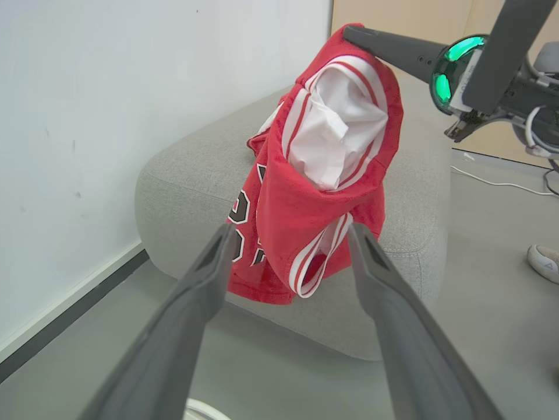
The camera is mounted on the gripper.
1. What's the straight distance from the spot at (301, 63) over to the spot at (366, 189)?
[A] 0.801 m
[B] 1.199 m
B
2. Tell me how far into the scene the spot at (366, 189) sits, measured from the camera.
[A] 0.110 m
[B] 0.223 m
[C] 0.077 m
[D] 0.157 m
B
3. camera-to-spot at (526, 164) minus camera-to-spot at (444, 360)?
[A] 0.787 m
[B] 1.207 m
B
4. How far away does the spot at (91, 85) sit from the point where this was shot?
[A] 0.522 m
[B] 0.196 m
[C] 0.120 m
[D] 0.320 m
A
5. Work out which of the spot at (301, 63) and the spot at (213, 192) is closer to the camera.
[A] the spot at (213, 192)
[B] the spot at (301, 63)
A
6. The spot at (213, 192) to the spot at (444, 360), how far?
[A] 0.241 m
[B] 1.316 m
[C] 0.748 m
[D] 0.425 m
D
